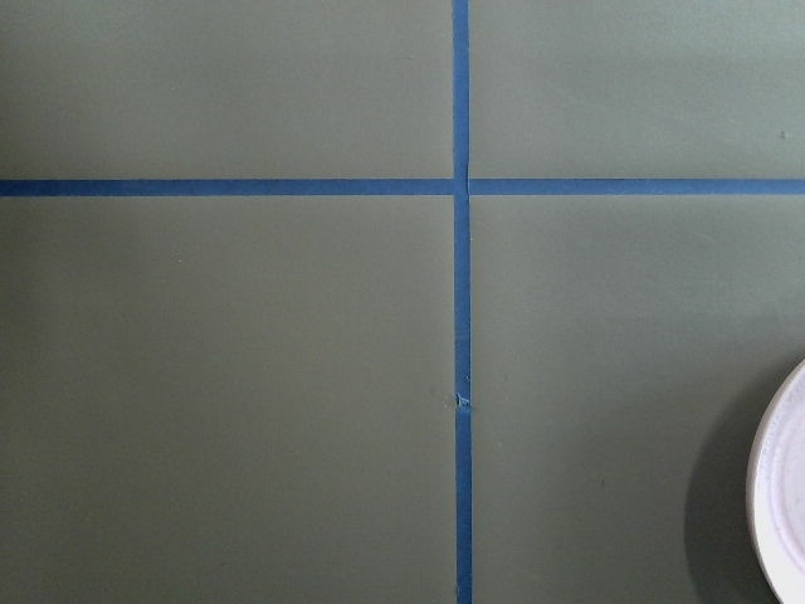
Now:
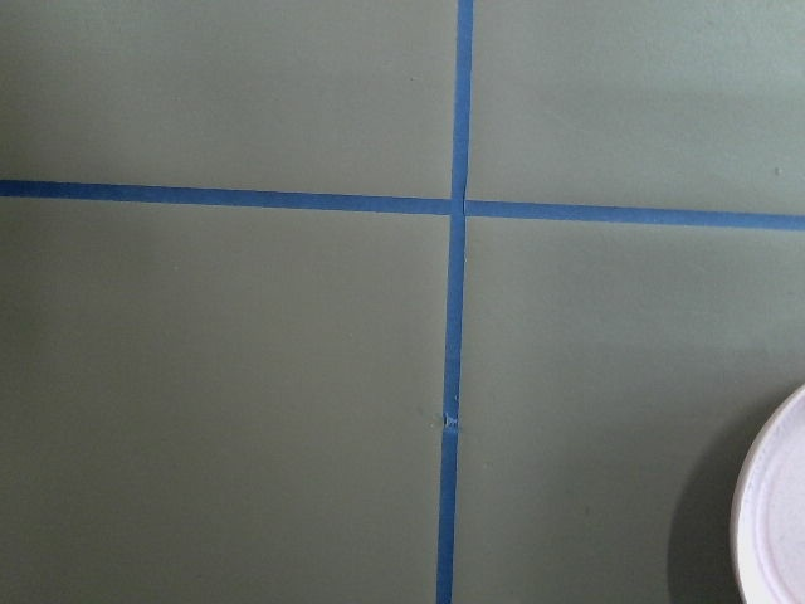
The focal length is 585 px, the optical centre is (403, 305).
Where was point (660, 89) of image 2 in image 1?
[662, 56]
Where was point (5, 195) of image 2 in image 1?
[3, 196]
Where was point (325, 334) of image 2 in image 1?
[333, 320]
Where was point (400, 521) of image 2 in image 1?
[418, 503]
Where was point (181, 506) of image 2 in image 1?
[199, 498]
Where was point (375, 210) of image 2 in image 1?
[378, 193]
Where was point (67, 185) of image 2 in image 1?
[65, 183]
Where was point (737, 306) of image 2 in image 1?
[746, 273]
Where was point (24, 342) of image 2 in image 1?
[32, 343]
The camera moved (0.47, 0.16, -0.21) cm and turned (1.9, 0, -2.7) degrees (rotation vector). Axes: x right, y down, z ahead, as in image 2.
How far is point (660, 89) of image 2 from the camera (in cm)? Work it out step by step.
In image 1: (662, 56)
Lens distortion: small
Corrected for the turn = (662, 56) rotated by (-1.9, 0, 2.7) degrees = (669, 91)
Parallax in x = 669 - 660 = 9 px, too small to triangulate
Depth ~ 37.4 cm
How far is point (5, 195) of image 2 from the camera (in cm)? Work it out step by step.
In image 1: (3, 196)
Lens distortion: small
Corrected for the turn = (3, 196) rotated by (-1.9, 0, 2.7) degrees = (11, 197)
Parallax in x = 11 - 5 = 6 px, too small to triangulate
Depth ~ 35.5 cm
